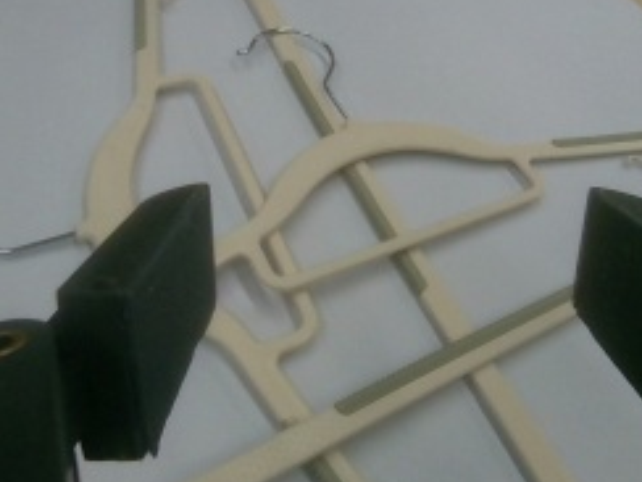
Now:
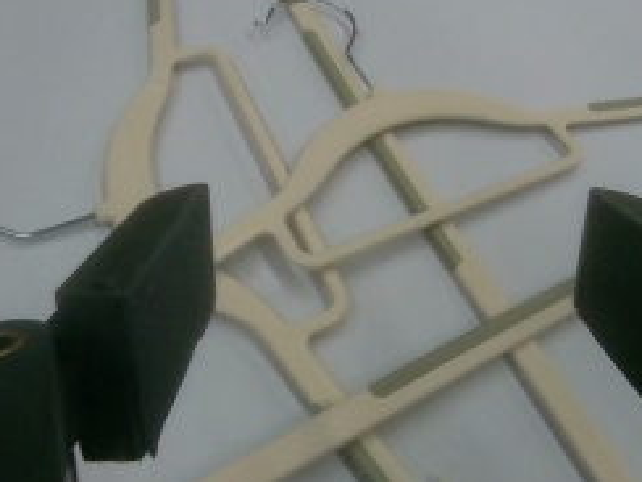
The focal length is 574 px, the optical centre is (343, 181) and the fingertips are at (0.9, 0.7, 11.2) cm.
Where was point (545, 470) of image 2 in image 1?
out of view
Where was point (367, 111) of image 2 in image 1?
[342, 141]
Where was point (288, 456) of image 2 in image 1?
[255, 471]
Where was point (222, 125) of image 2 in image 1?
[202, 149]
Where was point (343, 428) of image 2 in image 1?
[309, 443]
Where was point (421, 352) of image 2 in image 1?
[385, 372]
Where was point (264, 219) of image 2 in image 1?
[240, 242]
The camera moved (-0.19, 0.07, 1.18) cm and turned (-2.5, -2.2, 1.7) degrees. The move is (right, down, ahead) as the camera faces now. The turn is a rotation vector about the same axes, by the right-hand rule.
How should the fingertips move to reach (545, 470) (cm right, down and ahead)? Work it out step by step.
Match in image 1: out of view, so can't triangulate
Depth: about 19.2 cm
Right of the camera = (x - centre x) * depth / focal length = (545 - 343) * 19.2 / 574 = 6.8 cm
Down from the camera = (y - centre y) * depth / focal length = (470 - 181) * 19.2 / 574 = 9.7 cm
From the fingertips = (right, down, depth) - fingertips = (6.8, 9.7, 19.2) - (0.9, 0.7, 11.2) = (5.9, 9.0, 8.0) cm
Would the fingertips close on that exact spot? no
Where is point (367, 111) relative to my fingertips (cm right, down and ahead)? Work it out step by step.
Match in image 1: (342, 141)
Lens distortion: small
Without the rotation = (342, 141) rotated by (2.5, 2.2, -1.7) degrees = (363, 115)
Disparity in x = 363 - 367 = -4 px, too small to triangulate
Depth: about 26.8 cm
Right of the camera = (x - centre x) * depth / focal length = (367 - 343) * 26.8 / 574 = 1.1 cm
Down from the camera = (y - centre y) * depth / focal length = (111 - 181) * 26.8 / 574 = -3.3 cm
From the fingertips = (right, down, depth) - fingertips = (1.1, -3.3, 26.8) - (0.9, 0.7, 11.2) = (0.2, -4.0, 15.6) cm
Would the fingertips close on that exact spot? no
